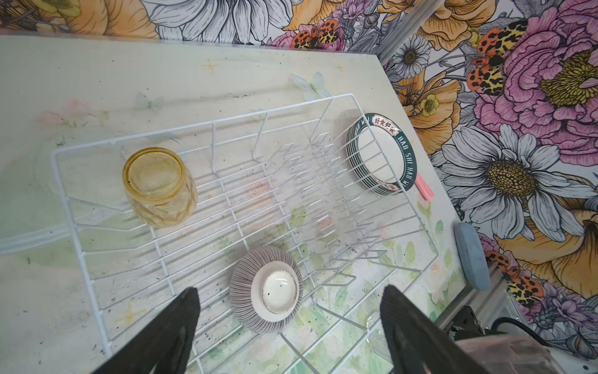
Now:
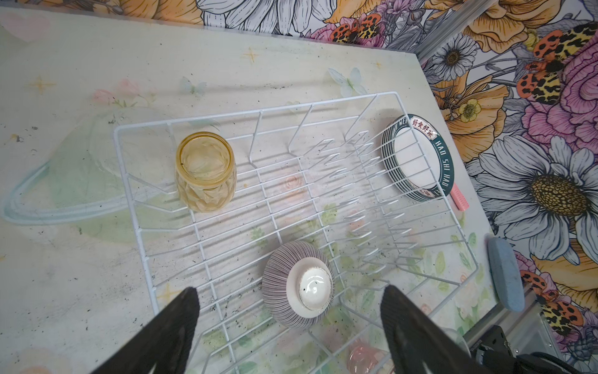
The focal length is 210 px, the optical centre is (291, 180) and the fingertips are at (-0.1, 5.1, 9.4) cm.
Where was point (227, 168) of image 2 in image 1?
[178, 182]
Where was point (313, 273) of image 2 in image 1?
[277, 276]
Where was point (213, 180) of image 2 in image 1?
[164, 195]
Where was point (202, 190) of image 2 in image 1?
[154, 207]
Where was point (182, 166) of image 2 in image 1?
[130, 184]
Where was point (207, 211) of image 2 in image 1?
[168, 225]
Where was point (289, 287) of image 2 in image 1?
[253, 293]
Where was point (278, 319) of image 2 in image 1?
[247, 326]
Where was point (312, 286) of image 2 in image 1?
[276, 289]
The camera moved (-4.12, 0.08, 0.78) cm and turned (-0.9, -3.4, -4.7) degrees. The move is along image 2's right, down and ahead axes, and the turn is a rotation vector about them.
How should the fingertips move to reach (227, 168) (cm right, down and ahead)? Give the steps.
In image 1: (178, 182)
Lens distortion: small
With the camera's turn undone = (178, 182) rotated by (0.9, 3.4, 4.7) degrees = (194, 170)
Shift in x = 194 − 227 = -33 px
Pixels from centre = 194 − 291 = -97 px
Depth = (focal length × move right − pixels from centre × move ahead) / shift = (210 × (-4.12) − (-97) × 0.78) / (-33) = (-865.2 − (-75.66)) / (-33) = -789.54 / (-33) = 23.9 cm
Right of the camera ≈ -7.3 cm
Down from the camera ≈ -1.2 cm
Offset = (right, down, depth) − fingertips = (-7.3, -1.2, 23.9) − (-0.1, 5.1, 9.4) = (-7.2, -6.3, 14.5) cm
If I closed now, would that point be between the fingertips? no
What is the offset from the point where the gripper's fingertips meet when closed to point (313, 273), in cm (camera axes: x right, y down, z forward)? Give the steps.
In image 1: (277, 276)
Lens distortion: small
With the camera's turn undone = (277, 276) rotated by (0.9, 3.4, 4.7) degrees = (282, 271)
Shift in x = 282 − 313 = -31 px
Pixels from centre = 282 − 291 = -9 px
Depth = (focal length × move right − pixels from centre × move ahead) / shift = (210 × (-4.12) − (-9) × 0.78) / (-31) = (-865.2 − (-7.02)) / (-31) = -858.18 / (-31) = 27.7 cm
Right of the camera ≈ 2.9 cm
Down from the camera ≈ 11.5 cm
Offset = (right, down, depth) − fingertips = (2.9, 11.5, 27.7) − (-0.1, 5.1, 9.4) = (3.0, 6.4, 18.3) cm
If I closed now, would that point be between the fingertips? no
